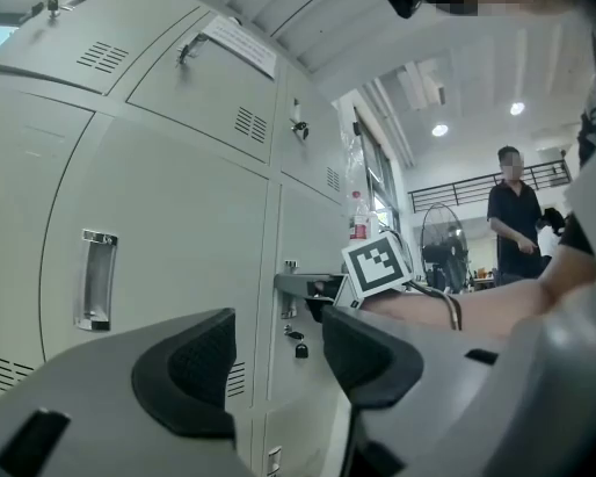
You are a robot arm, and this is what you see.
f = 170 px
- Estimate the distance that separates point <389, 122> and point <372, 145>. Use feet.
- 2.8 ft
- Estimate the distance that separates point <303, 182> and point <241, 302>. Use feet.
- 0.9 ft
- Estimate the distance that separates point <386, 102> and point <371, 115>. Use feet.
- 1.8 ft
